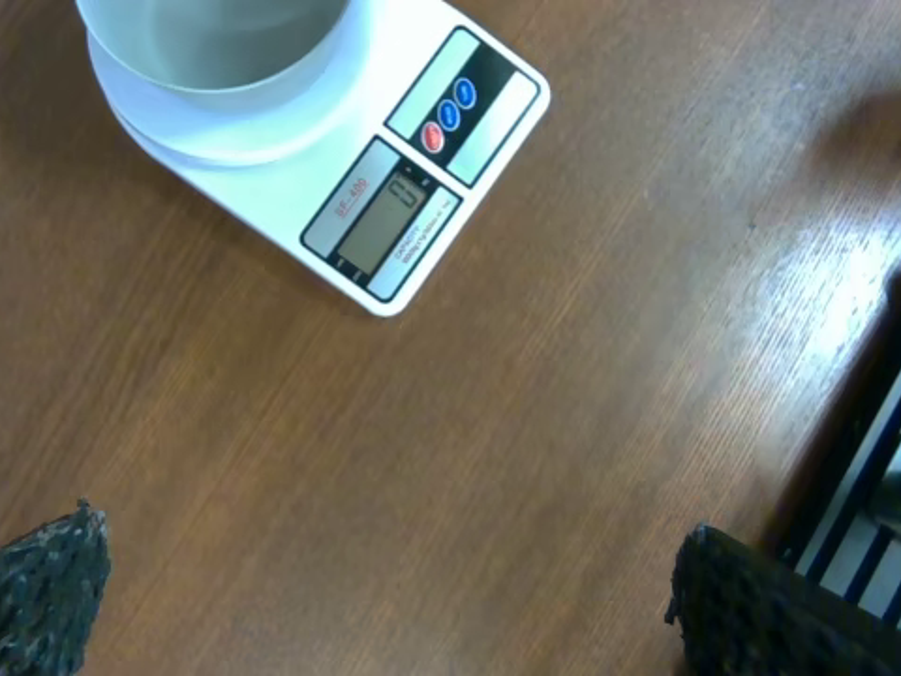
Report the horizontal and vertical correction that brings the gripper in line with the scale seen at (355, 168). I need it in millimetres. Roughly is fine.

23 millimeters left and 15 millimeters up

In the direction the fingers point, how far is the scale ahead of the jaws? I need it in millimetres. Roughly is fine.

242 millimeters

